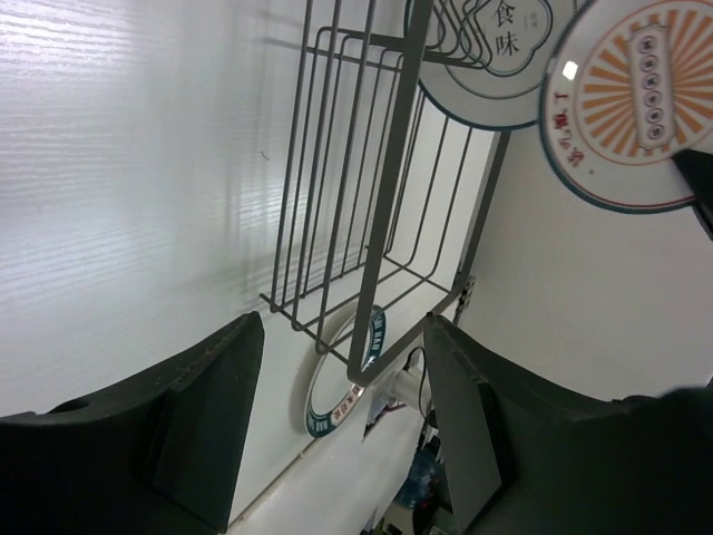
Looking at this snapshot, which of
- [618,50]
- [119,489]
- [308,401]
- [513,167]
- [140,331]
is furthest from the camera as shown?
[513,167]

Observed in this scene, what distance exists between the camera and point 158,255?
0.255 m

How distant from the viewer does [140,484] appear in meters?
0.067

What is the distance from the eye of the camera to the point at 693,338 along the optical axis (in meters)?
0.947

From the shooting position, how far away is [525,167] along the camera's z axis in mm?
1015

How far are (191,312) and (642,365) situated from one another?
3.527ft

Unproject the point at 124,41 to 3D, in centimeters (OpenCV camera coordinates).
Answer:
(-10.6, -10.1, 19.4)

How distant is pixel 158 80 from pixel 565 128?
0.991ft

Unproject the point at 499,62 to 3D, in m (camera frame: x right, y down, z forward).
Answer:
(0.118, -0.173, 0.367)

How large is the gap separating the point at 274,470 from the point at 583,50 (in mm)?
508

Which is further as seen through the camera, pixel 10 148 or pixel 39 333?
pixel 39 333

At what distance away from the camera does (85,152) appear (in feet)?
0.655

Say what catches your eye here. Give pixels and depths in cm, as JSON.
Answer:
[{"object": "orange plate", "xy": [635, 100], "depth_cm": 33.8}, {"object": "blue lettered plate", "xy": [323, 418], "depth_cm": 55.4}]

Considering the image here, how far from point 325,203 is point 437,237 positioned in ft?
1.175

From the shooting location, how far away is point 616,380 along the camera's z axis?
105.1 centimetres

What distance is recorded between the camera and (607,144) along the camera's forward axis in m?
0.354

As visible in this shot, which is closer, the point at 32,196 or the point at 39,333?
the point at 32,196

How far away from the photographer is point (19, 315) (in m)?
0.200
